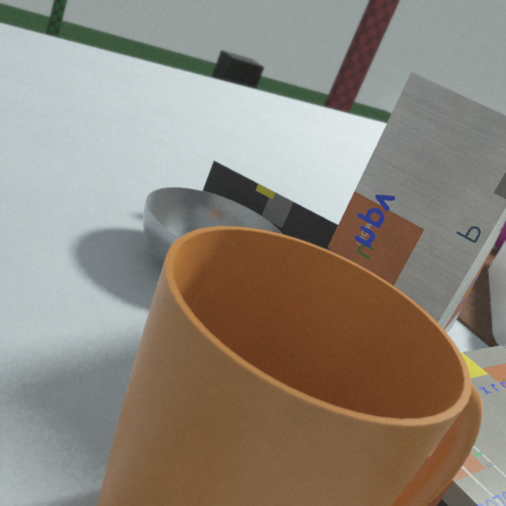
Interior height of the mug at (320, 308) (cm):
9.9
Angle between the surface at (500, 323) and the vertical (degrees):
0
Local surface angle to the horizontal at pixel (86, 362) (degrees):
0
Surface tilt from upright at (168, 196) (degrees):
7
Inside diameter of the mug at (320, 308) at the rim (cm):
8.3
